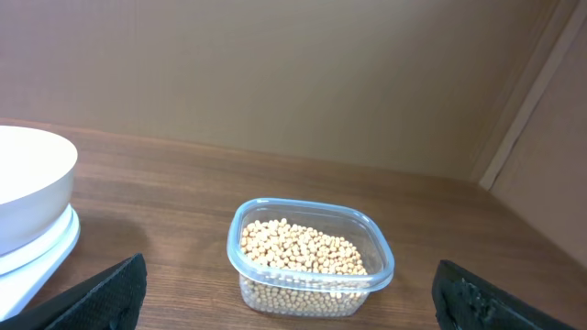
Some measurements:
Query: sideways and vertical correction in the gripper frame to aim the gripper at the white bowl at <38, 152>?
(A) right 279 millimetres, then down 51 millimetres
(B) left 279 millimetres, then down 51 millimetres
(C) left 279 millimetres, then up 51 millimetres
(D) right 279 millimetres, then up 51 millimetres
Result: B
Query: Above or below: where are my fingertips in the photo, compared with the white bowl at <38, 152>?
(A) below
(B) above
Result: A
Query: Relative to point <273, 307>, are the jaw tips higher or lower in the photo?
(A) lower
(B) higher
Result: B
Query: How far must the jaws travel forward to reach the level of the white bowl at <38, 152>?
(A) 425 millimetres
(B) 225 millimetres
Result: B
